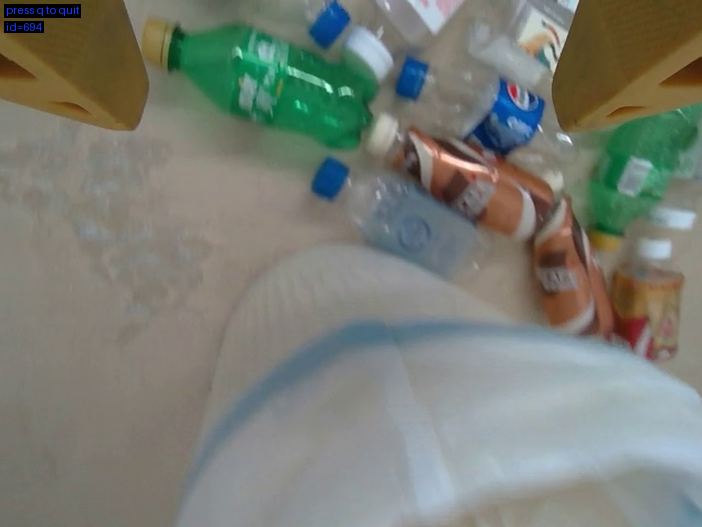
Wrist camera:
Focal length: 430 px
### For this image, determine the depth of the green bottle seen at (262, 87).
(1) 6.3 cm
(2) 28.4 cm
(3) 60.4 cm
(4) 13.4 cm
2

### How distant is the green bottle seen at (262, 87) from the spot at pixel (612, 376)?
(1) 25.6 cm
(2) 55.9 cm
1

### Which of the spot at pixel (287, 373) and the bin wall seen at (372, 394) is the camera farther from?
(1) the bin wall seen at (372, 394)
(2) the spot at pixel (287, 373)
2

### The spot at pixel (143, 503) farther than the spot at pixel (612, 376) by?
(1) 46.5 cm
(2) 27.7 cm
2

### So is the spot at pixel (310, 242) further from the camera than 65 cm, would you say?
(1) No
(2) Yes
1

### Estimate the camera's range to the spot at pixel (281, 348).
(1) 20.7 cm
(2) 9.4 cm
1

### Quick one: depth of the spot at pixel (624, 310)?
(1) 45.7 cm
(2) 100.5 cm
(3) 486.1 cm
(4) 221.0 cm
1

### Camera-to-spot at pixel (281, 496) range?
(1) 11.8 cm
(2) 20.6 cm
1

